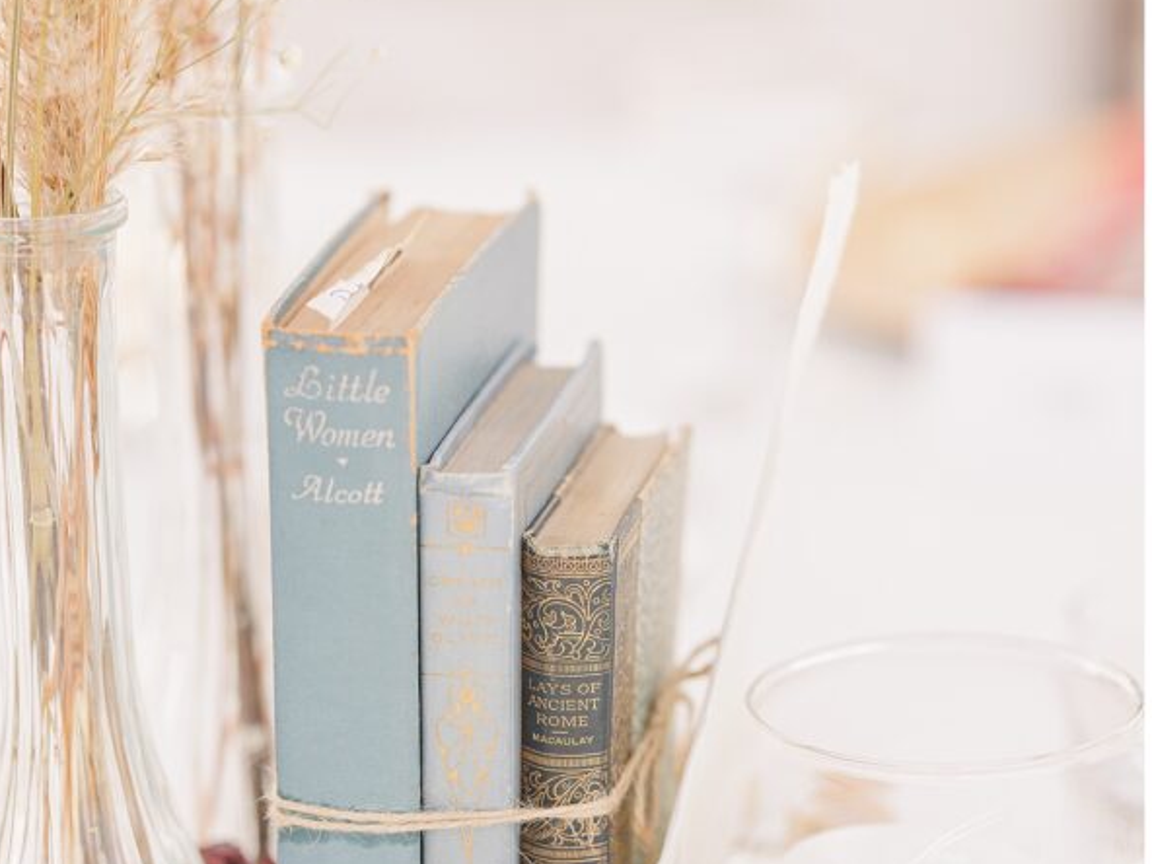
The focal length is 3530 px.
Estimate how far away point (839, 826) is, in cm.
86.5
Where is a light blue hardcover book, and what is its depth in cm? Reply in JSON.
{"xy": [359, 637], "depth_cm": 85.4}
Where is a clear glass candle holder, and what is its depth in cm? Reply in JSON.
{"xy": [931, 845], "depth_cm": 84.7}
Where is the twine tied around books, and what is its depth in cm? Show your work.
Pixel: (522, 814)
Edge pixels: (275, 826), (707, 678)
Apparent span = √((707 − 275)² + (826 − 678)²) = 457 px
Real span ≈ 11.3 cm
Depth = focal length × real span / apparent span = 3530 × 11.3 / 457 = 87.3 cm
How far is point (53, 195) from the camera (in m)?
0.83
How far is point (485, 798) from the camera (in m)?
0.87
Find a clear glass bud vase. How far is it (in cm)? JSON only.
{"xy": [65, 734], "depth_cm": 85.4}
